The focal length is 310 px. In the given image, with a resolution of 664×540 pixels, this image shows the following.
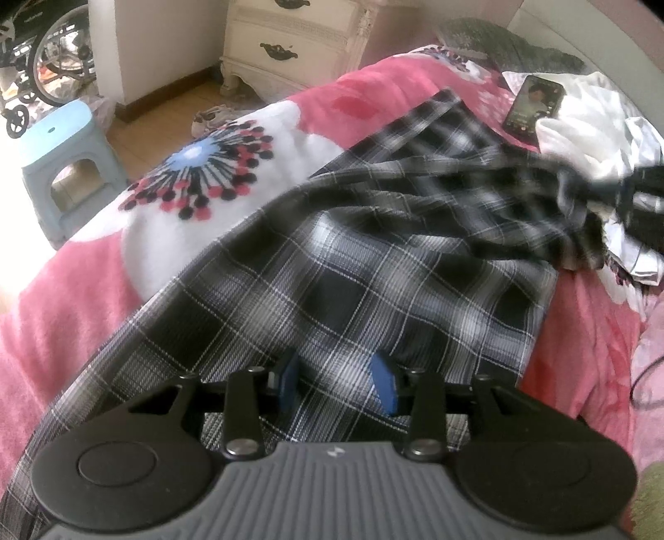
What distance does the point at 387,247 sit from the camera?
197 mm

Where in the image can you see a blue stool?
(62, 158)

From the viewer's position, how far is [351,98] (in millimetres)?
293

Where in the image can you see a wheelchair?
[45, 62]

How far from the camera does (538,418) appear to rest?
61 millimetres

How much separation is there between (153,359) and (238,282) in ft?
0.200

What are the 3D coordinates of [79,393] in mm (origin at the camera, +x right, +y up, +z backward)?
(-120, -52, -101)

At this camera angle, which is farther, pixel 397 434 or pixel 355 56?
pixel 355 56

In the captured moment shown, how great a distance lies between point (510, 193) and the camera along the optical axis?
0.877 feet

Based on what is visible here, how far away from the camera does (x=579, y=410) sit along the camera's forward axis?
205 mm

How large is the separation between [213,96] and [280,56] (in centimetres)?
35.7

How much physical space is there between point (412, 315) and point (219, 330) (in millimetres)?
107

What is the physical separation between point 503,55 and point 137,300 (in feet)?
2.812

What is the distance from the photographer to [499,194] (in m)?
0.265

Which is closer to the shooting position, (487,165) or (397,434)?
(397,434)

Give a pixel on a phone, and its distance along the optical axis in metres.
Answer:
[533, 104], 0.377 metres

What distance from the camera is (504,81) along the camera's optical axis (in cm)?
49.4

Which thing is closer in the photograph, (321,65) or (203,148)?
(203,148)

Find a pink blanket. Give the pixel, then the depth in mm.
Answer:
[74,315], 125 mm

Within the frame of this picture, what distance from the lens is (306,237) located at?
188 mm

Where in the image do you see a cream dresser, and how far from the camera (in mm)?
(294, 37), 712 mm

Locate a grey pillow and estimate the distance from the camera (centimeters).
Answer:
[498,42], 52.5 centimeters

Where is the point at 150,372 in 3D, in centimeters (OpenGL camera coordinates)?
(-8.6, -4.3, -12.3)
